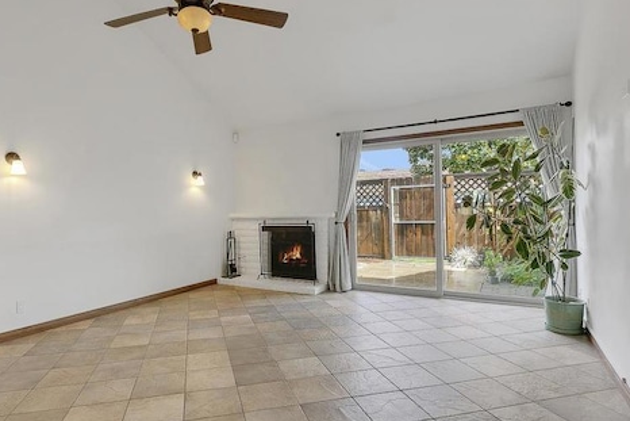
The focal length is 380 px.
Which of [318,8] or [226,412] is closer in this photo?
[226,412]

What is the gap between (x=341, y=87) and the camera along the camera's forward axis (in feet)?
17.4

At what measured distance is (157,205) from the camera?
5092 mm

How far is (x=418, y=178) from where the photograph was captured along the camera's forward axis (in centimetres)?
558

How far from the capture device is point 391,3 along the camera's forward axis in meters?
4.02

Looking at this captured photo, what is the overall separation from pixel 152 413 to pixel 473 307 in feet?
12.8

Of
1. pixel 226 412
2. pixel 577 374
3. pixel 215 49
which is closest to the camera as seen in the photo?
pixel 226 412

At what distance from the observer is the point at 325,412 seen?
89.7 inches

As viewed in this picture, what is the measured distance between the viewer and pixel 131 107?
4.72m

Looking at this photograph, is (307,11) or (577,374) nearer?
(577,374)

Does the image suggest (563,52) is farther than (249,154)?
No

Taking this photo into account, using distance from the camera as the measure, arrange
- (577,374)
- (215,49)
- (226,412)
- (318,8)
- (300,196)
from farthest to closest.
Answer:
1. (300,196)
2. (215,49)
3. (318,8)
4. (577,374)
5. (226,412)

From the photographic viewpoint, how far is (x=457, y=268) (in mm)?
5408

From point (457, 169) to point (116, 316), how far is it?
4713mm

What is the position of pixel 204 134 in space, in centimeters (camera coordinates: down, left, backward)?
(-122, 180, -600)

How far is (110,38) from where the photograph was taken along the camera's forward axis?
445 centimetres

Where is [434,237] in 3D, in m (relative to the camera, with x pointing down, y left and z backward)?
(0.38, -1.62, -5.45)

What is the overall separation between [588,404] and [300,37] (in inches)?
170

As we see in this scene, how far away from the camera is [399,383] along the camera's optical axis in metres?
2.69

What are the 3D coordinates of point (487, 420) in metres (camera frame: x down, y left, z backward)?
(1.19, -0.96, -2.25)

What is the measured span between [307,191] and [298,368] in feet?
11.6

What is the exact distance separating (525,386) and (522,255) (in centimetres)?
164

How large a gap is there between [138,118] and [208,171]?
58.4 inches
